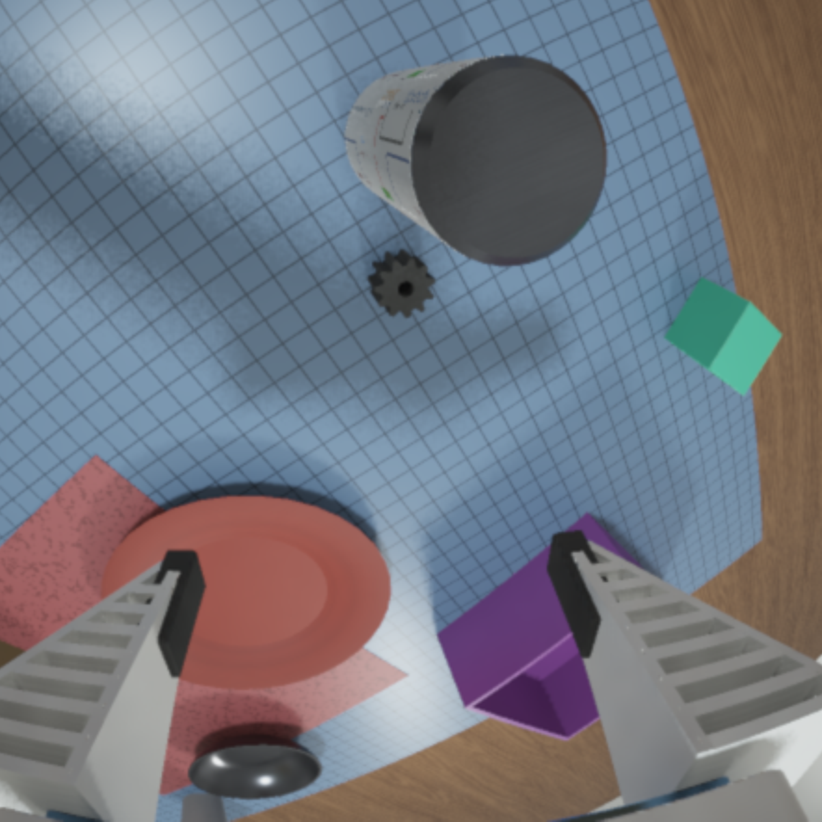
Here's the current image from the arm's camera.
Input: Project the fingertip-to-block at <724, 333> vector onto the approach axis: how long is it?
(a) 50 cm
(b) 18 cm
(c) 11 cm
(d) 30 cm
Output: (b)
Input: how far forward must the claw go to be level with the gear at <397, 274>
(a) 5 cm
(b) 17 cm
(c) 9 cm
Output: (b)
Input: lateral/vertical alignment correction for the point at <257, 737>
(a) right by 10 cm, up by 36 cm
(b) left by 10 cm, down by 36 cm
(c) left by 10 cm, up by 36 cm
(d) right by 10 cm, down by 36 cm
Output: (b)
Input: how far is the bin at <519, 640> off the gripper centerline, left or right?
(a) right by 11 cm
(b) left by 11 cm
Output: (a)
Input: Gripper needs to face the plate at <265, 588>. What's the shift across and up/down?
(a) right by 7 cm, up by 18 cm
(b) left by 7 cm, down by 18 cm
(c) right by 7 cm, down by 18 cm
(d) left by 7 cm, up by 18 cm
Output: (b)
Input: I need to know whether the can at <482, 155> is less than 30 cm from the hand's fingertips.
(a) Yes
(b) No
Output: (a)
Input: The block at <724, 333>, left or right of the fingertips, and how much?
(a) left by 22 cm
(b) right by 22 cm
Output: (b)
